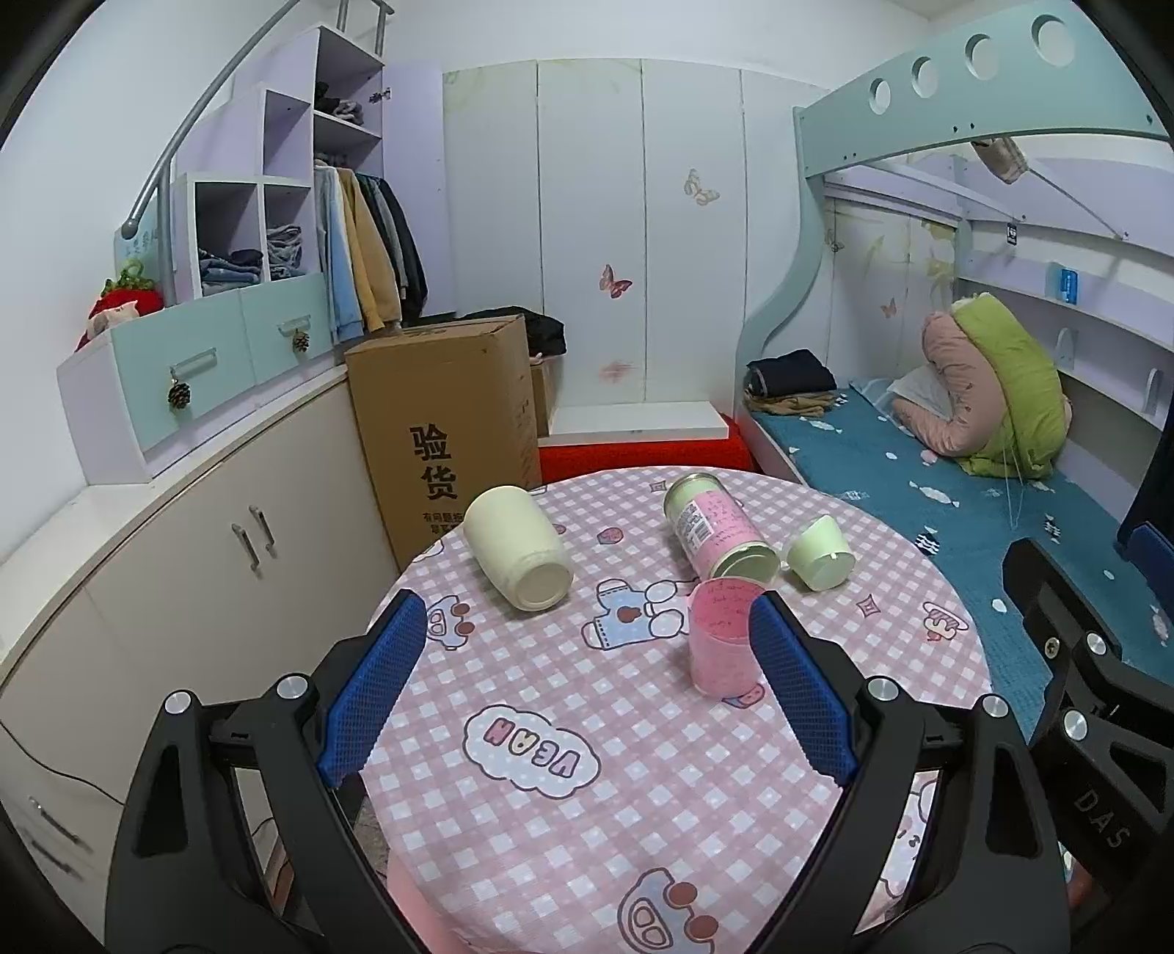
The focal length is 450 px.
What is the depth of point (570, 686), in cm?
30.8
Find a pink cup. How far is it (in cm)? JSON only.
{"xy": [723, 641], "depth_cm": 25.9}
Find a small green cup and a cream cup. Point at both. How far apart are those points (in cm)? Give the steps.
Small green cup: pixel (820, 552), depth ≈ 35.2 cm
Cream cup: pixel (518, 547), depth ≈ 36.2 cm
Offset across the image ≈ 26.0 cm
Depth offset = 36.2 - 35.2 = 1.0 cm
Straight-line distance = √(offset across the image² + depth offset²) = √(26.0² + 1.0²) = 26.0 cm
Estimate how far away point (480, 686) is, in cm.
30.9
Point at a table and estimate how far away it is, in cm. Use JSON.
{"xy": [529, 823], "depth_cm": 20.9}
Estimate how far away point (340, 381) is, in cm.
105.3
